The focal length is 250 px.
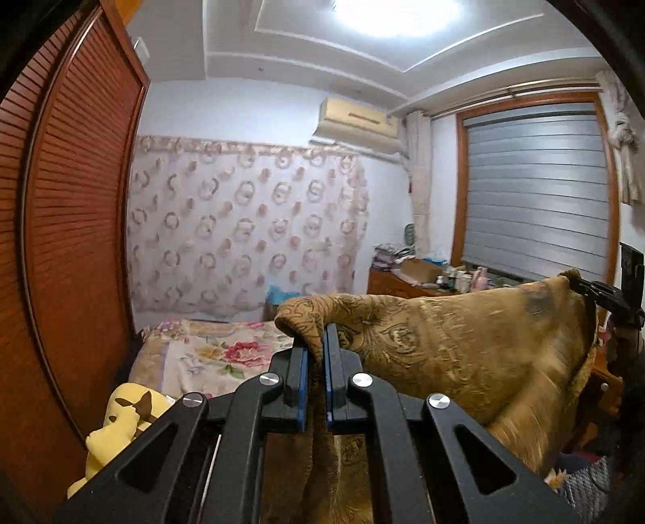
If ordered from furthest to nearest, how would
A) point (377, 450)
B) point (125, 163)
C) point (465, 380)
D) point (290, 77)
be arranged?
point (290, 77), point (125, 163), point (465, 380), point (377, 450)

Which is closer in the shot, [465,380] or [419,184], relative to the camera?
[465,380]

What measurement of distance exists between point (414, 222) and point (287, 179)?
48.65 inches

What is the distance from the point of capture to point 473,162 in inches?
65.10

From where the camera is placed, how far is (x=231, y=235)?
1.898 meters

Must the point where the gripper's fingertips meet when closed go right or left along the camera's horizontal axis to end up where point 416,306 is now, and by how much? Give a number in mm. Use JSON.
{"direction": "right", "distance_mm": 69}

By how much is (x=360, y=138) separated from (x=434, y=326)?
2200 millimetres

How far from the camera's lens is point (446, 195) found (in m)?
1.949

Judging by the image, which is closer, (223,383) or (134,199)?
(223,383)

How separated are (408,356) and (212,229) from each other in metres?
1.948

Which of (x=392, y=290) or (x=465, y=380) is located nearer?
(x=465, y=380)

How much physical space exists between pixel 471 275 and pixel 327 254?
123.8cm

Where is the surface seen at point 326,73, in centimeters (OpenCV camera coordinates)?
(9.2, -173.6, 168.2)

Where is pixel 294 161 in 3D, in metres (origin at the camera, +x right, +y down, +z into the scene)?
(-0.185, -0.919, 1.936)

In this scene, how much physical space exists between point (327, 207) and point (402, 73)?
1.437 m

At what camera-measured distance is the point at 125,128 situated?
0.662m

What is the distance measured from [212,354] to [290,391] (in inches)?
46.00

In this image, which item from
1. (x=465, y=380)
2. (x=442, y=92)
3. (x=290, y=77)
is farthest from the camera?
(x=290, y=77)

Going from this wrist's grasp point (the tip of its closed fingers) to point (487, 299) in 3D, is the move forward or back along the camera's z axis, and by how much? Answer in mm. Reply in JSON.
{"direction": "forward", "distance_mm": 42}

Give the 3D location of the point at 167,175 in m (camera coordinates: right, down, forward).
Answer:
(-1.187, -0.766, 1.624)

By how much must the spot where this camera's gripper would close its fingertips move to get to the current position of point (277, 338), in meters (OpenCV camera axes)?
(-0.211, 0.326, 1.173)

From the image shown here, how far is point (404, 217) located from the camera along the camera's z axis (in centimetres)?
241.6

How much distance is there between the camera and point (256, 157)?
183.2 cm

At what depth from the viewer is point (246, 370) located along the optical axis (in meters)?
0.992

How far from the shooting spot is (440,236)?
6.679 feet

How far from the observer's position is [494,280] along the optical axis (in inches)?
59.52

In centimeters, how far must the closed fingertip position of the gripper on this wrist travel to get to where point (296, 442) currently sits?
5.7
